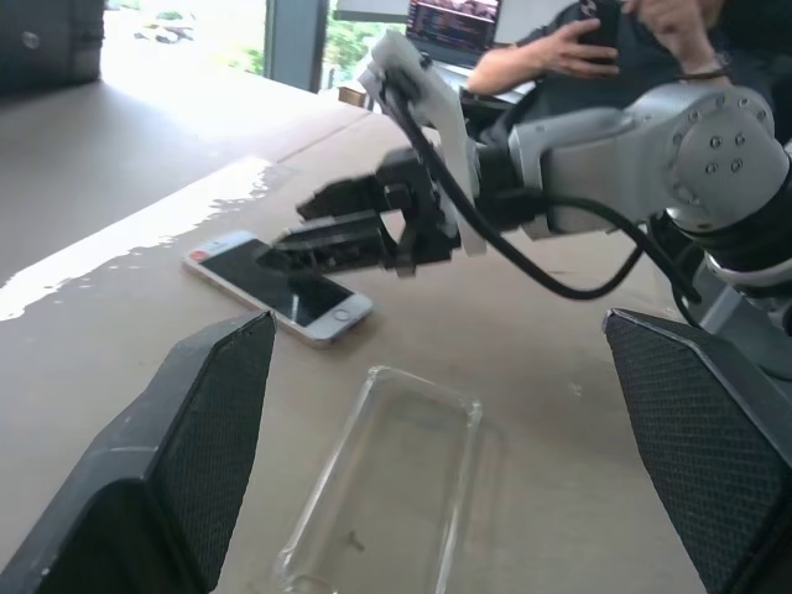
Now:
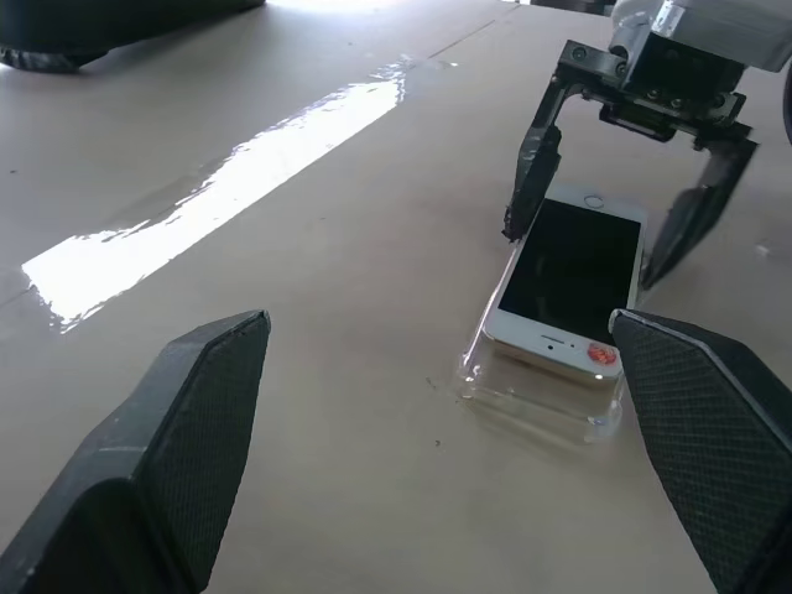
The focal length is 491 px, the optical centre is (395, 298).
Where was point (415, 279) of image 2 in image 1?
hidden
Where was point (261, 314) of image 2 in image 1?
on the gripper
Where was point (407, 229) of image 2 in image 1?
hidden
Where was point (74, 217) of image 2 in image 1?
out of view
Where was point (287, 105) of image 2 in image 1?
[117, 208]
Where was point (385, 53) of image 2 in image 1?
[231, 154]
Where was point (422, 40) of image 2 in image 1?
[274, 140]
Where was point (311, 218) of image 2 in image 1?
[131, 356]
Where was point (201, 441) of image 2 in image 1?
on the gripper
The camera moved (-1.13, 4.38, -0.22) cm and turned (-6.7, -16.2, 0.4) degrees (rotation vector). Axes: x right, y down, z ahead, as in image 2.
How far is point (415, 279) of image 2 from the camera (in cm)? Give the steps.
In image 1: hidden, so can't triangulate
Depth by eye ≈ 23.5 cm
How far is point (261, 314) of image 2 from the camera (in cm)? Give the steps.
In image 1: it moves with the camera, so can't triangulate
Depth by eye ≈ 9.9 cm
